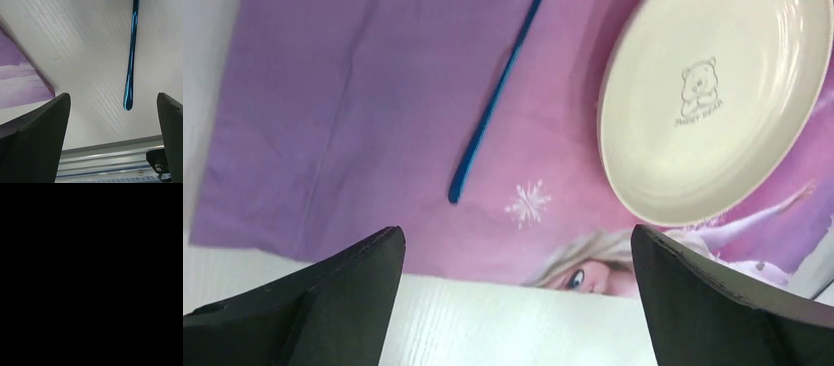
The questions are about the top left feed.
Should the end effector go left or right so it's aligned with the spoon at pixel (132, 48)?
right

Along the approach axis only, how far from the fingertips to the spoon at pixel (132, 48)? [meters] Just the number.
0.050

